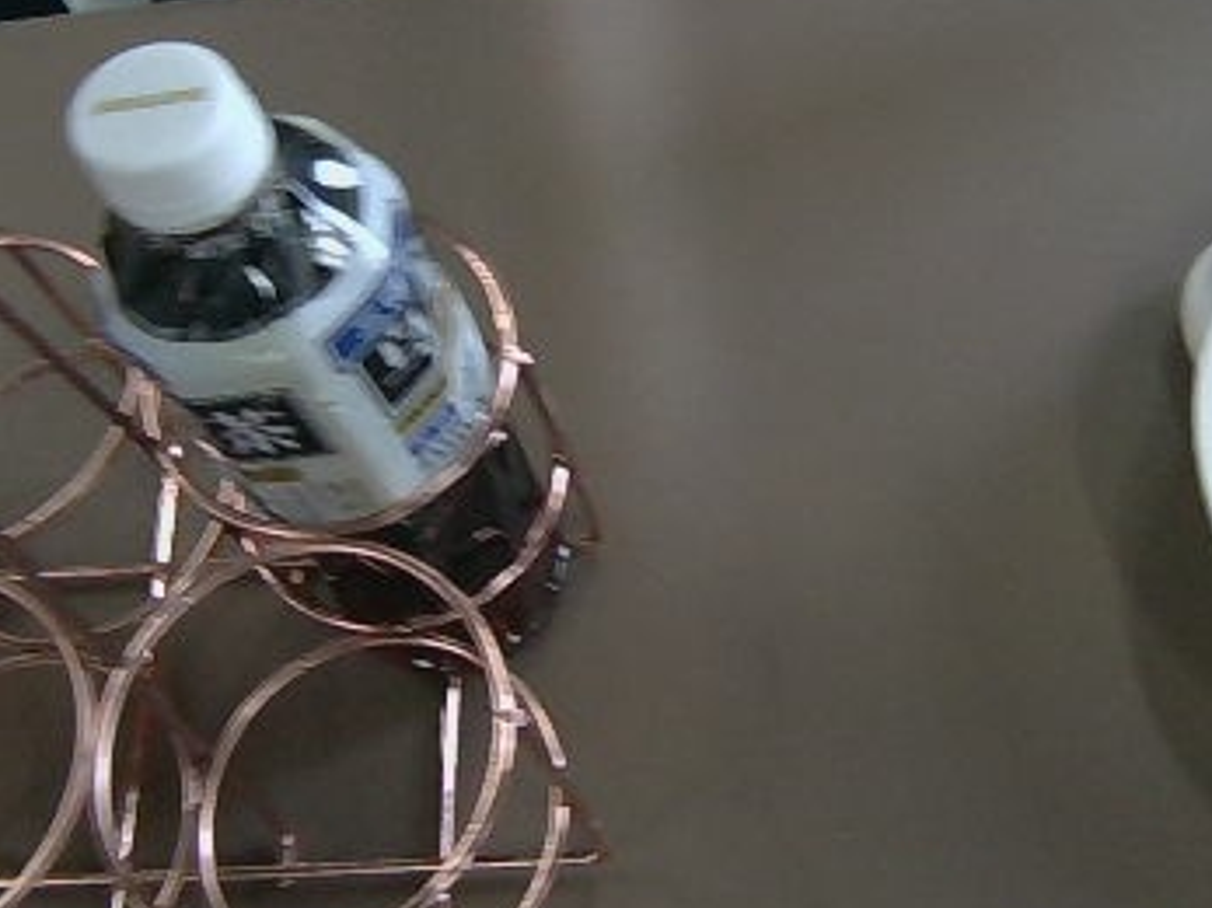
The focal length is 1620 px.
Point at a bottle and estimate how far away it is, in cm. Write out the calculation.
Position in the image: (274, 284)
Edges: (192, 414), (414, 216)
Span in the image = √((414 − 192)² + (414 − 216)²) = 297 px
Physical span ≈ 5.7 cm
Distance from the camera = focal length × physical span / span in the image = 1620 × 5.7 / 297 = 31.1 cm
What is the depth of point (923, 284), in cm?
50.5
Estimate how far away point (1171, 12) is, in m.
0.552
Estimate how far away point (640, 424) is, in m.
0.489
